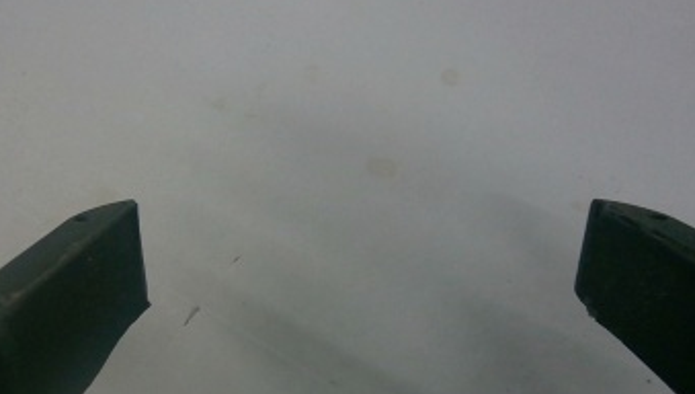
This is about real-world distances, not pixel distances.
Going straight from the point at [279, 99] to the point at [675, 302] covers twelve centimetres.
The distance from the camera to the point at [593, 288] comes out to nine centimetres.
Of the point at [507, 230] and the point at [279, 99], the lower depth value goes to the point at [507, 230].
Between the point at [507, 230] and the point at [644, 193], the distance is four centimetres.
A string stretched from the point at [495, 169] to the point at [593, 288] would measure six centimetres.
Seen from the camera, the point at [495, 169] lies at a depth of fourteen centimetres.
